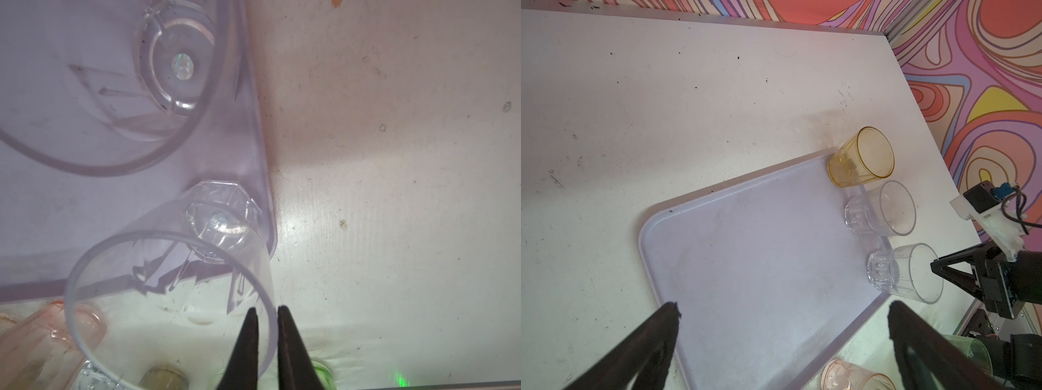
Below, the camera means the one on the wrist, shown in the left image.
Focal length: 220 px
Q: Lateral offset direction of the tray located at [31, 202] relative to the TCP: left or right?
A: left
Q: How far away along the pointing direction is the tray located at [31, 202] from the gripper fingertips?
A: 90 millimetres
